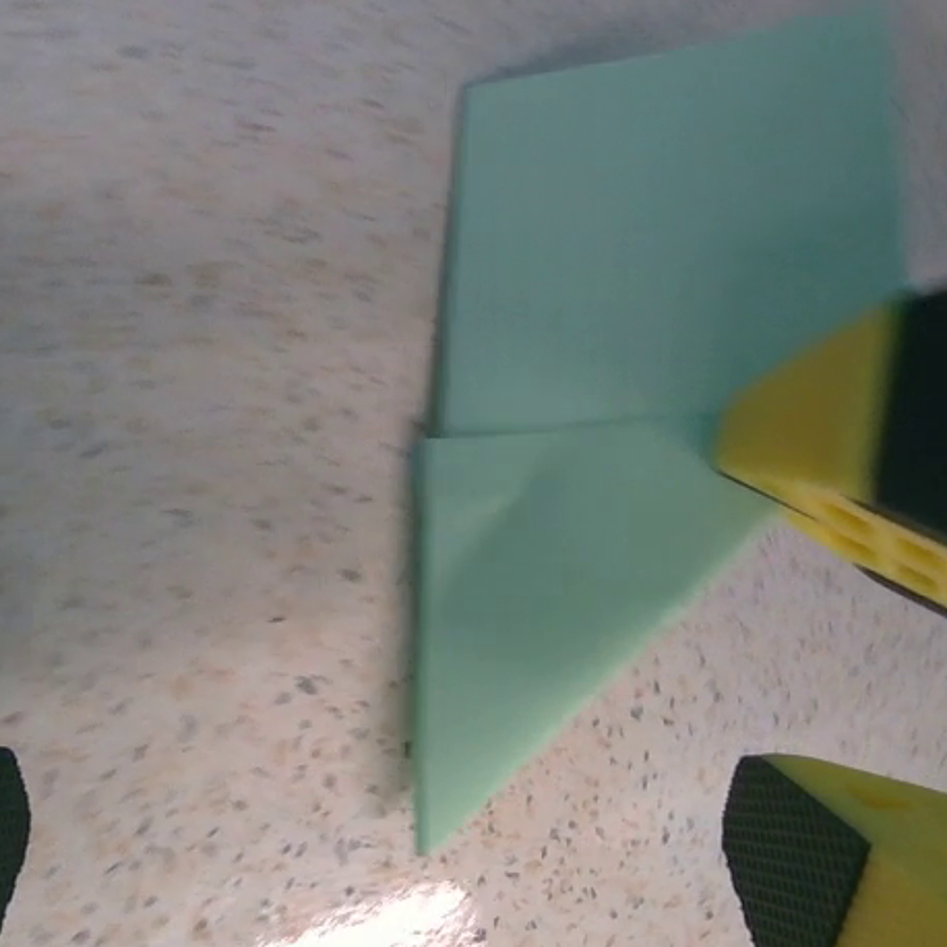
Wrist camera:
In this image, is the pale mint-green paper plane less than 80 mm from the tips of the fingers? Answer yes or no.
Answer:
No
